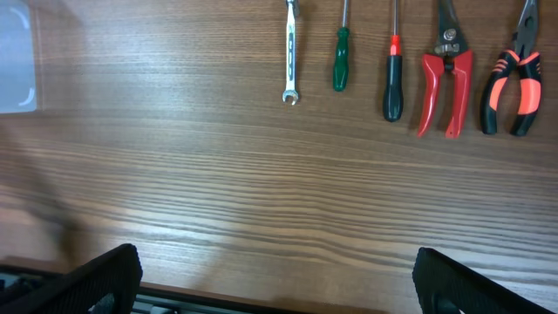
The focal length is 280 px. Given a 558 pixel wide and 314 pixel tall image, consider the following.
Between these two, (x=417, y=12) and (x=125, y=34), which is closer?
(x=417, y=12)

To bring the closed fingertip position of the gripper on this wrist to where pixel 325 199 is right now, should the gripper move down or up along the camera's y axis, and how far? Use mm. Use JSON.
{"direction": "down", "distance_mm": 23}

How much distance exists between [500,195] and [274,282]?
0.31 metres

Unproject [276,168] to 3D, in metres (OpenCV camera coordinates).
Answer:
(0.001, 0.017, 0.386)

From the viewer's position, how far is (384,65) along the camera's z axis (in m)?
0.34

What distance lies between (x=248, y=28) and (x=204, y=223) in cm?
28.0

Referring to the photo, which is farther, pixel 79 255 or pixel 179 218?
pixel 79 255

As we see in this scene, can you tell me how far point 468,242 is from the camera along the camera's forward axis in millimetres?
353

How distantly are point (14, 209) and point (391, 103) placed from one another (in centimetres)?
62.5

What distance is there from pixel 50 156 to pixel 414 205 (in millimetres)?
554

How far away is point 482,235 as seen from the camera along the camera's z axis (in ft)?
1.14

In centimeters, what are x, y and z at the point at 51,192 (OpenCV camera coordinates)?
(-37.3, 6.0, 46.4)

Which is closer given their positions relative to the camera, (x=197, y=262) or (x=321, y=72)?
(x=321, y=72)

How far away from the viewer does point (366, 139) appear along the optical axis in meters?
0.36

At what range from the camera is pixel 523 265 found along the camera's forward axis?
344mm

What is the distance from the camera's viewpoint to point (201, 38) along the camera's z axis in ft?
1.25

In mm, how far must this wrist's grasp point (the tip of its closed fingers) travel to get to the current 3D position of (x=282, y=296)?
359

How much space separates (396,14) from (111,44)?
388 mm

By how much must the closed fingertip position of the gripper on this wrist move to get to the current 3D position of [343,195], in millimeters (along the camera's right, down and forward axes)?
(88, 18, 280)

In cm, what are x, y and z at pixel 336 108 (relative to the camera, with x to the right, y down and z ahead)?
(7.6, -6.0, 36.1)

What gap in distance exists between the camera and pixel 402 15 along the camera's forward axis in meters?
0.33

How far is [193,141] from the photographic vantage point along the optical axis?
40.4 cm

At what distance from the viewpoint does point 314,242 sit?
0.39m

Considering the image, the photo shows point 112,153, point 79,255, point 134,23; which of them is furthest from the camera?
point 79,255

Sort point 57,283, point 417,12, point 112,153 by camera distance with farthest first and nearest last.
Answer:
point 112,153
point 417,12
point 57,283

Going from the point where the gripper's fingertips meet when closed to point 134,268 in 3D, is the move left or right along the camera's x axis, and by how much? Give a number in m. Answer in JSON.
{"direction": "left", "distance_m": 0.046}

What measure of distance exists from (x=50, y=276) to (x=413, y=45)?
2.150ft
